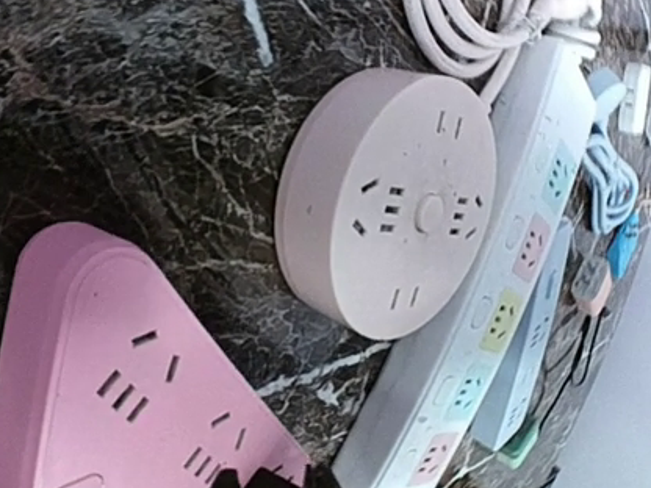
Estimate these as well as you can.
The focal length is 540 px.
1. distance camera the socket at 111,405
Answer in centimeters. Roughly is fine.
Maybe 12 cm.
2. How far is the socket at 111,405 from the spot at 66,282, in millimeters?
Somewhere around 34 mm.
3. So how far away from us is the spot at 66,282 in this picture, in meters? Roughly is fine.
It's roughly 0.10 m from the lens.
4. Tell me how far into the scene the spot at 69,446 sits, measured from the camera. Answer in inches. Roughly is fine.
Depth: 4 in.
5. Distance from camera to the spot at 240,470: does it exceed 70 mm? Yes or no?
Yes
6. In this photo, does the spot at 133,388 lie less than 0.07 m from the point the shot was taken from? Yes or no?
No
